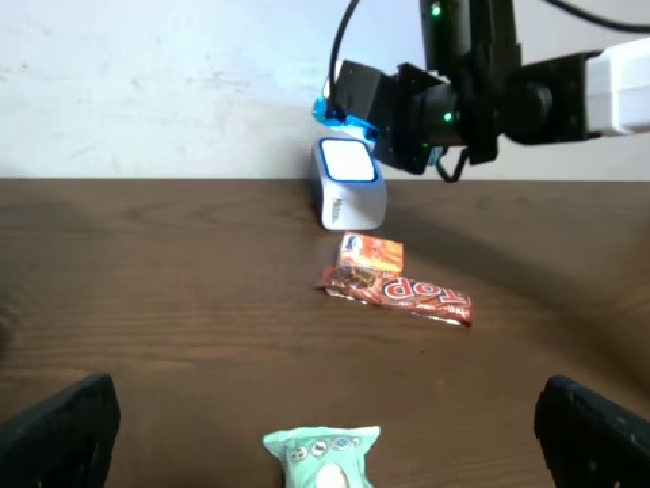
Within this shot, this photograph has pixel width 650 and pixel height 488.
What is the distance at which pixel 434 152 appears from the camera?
0.43 metres

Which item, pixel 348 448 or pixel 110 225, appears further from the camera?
pixel 110 225

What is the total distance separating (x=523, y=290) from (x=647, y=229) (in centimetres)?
36.7

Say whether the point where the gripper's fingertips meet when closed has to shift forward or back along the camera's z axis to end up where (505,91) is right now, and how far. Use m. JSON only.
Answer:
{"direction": "forward", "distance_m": 0.226}

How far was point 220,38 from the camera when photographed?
558 millimetres

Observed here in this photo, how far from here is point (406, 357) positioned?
424 millimetres

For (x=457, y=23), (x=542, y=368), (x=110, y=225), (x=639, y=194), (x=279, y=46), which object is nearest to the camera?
(x=457, y=23)

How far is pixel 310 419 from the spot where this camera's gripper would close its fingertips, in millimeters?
280

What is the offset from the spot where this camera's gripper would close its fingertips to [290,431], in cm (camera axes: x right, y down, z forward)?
(-2.5, 10.8, 23.6)

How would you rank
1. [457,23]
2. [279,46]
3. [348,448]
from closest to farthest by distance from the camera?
1. [348,448]
2. [457,23]
3. [279,46]

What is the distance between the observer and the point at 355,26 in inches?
23.27

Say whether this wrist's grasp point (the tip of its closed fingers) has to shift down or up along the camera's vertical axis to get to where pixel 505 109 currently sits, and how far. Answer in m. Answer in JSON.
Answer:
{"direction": "up", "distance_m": 0.133}

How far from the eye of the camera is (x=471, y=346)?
1.474ft

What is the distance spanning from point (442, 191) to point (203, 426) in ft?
1.78

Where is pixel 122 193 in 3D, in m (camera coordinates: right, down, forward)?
(-0.272, -0.068, 0.588)

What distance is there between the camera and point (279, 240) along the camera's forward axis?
1.808ft

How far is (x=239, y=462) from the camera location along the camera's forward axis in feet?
1.04

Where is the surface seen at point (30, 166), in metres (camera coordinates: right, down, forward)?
(-0.397, -0.105, 0.586)

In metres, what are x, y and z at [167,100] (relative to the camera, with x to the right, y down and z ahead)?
(-0.210, -0.190, 0.583)

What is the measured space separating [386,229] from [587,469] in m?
0.54

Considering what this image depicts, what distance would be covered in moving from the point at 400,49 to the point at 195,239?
1.274 ft

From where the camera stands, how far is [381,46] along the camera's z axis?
2.015 feet

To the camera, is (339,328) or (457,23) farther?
(339,328)

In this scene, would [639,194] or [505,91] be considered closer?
[505,91]

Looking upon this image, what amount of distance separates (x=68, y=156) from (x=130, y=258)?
21.8 cm

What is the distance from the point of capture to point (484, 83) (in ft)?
1.09

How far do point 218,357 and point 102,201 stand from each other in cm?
30.3
